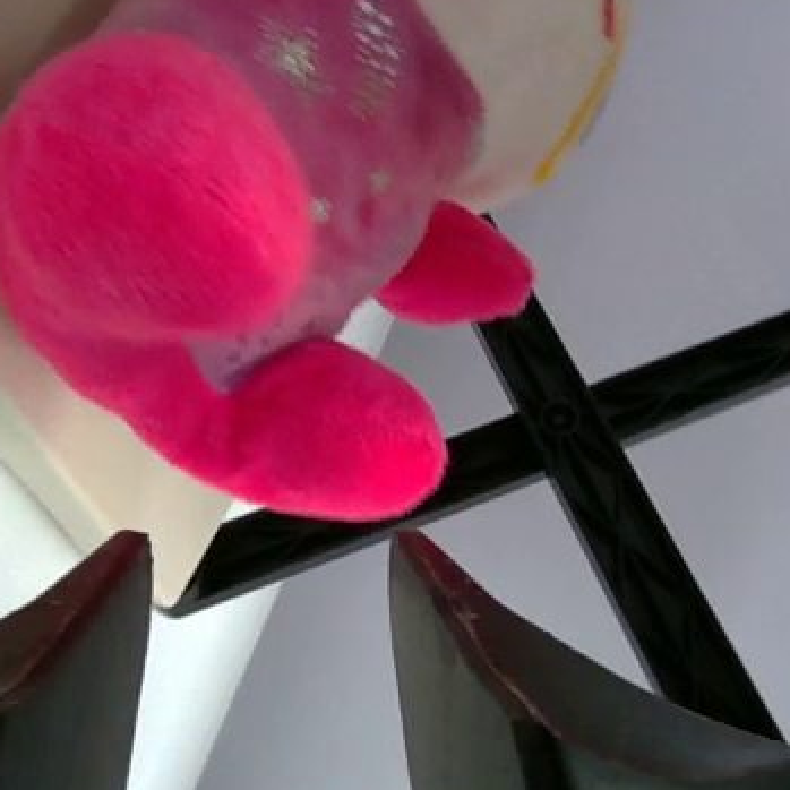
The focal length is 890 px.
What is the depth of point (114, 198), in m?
0.102
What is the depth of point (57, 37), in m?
0.168
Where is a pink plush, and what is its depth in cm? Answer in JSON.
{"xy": [227, 170], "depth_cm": 10.0}
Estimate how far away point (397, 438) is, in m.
0.162
